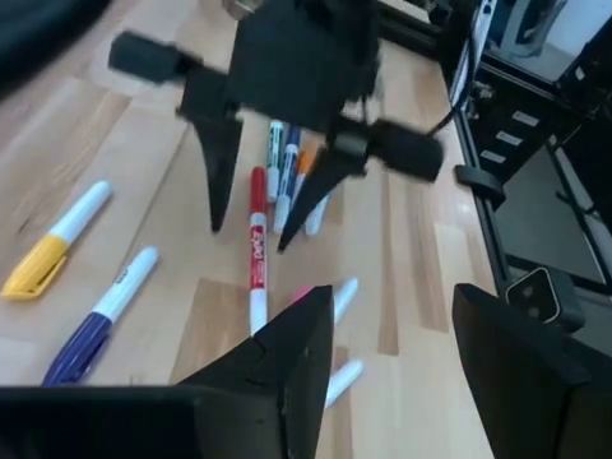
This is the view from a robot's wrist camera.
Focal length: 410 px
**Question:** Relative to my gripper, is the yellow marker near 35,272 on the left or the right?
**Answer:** Left

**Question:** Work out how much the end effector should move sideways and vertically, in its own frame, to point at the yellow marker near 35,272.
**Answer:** Left by 17.4 cm / down by 3.4 cm

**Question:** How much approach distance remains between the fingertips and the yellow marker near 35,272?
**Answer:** 9.0 cm

